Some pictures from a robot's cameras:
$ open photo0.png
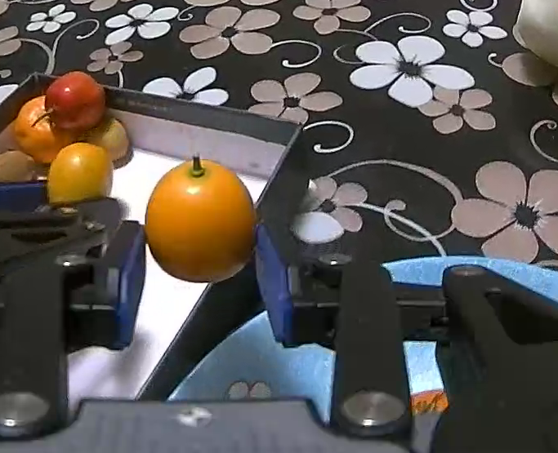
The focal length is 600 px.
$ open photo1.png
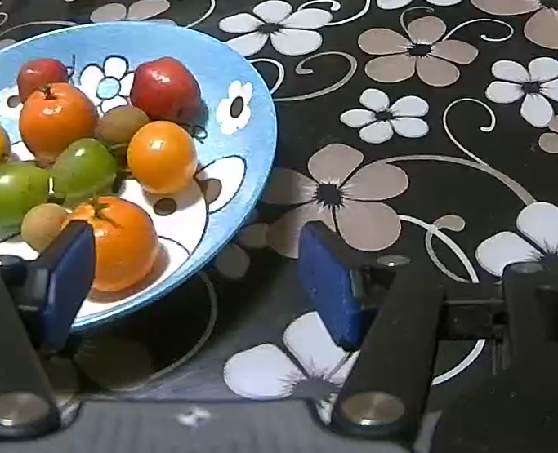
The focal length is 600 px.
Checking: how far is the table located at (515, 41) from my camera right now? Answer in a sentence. The distance between the lens and the table located at (515, 41) is 0.342 m.
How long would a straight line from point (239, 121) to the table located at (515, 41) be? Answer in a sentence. The table located at (515, 41) lies at a distance from point (239, 121) of about 0.185 m.
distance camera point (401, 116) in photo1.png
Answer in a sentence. Relative to the camera, point (401, 116) in photo1.png sits at a depth of 0.309 m.
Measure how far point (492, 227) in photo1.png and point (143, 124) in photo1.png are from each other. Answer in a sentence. The estimated distance from point (143, 124) in photo1.png to point (492, 227) in photo1.png is 0.168 m.
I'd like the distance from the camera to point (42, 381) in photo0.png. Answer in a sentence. The distance from the camera to point (42, 381) in photo0.png comes out to 0.064 m.
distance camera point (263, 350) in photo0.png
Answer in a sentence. Along the camera's viewing axis, point (263, 350) in photo0.png is 0.224 m out.
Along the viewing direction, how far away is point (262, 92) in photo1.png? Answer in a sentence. The camera sees point (262, 92) in photo1.png at a depth of 0.274 m.
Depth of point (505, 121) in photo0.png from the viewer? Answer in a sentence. The range from the camera to point (505, 121) in photo0.png is 0.324 m.
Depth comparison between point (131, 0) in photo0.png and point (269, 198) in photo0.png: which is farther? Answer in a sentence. Checking point (131, 0) in photo0.png against point (269, 198) in photo0.png, the farther from the camera turns out to be point (131, 0) in photo0.png.
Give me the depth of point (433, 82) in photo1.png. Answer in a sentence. The camera is separated from point (433, 82) in photo1.png by 0.323 m.
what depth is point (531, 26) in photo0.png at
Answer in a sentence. Point (531, 26) in photo0.png sits 0.317 m from the camera.
